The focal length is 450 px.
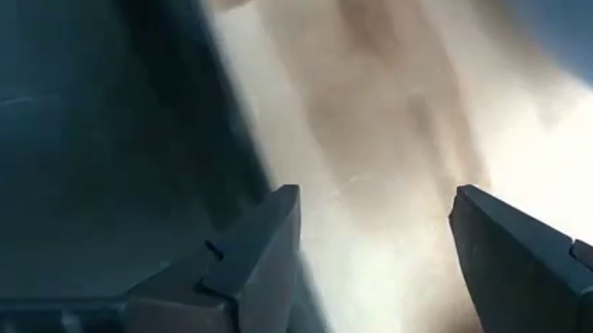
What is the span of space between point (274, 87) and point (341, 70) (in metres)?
0.024

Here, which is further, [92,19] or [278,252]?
[92,19]

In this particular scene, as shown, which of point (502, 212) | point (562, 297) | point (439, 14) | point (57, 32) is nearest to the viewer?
point (562, 297)

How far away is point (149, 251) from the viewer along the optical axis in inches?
5.64

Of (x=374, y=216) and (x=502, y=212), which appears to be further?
(x=374, y=216)

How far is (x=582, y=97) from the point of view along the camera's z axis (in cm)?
18.0

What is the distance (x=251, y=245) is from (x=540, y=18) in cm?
10.2

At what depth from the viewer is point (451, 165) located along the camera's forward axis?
0.553 ft

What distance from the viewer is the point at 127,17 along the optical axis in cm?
13.1

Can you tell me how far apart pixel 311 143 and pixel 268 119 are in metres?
0.017

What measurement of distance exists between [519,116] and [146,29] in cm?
14.2

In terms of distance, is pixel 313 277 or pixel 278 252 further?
pixel 313 277

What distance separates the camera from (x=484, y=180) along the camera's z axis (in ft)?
0.570

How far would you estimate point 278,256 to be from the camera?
3.19 inches

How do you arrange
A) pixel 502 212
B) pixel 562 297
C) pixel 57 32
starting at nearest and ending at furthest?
1. pixel 562 297
2. pixel 502 212
3. pixel 57 32

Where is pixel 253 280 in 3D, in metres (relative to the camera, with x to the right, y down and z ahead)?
(-0.006, 0.016, 0.067)

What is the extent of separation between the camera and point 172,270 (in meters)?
0.068

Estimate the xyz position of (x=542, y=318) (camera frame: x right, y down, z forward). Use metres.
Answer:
(0.039, 0.024, 0.069)

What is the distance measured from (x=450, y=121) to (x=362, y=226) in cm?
5.2

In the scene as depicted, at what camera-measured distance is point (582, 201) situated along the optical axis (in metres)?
0.189

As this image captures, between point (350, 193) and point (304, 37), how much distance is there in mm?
56

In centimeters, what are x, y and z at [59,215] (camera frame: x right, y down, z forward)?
(-6.7, 1.4, 13.6)

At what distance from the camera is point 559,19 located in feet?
0.358
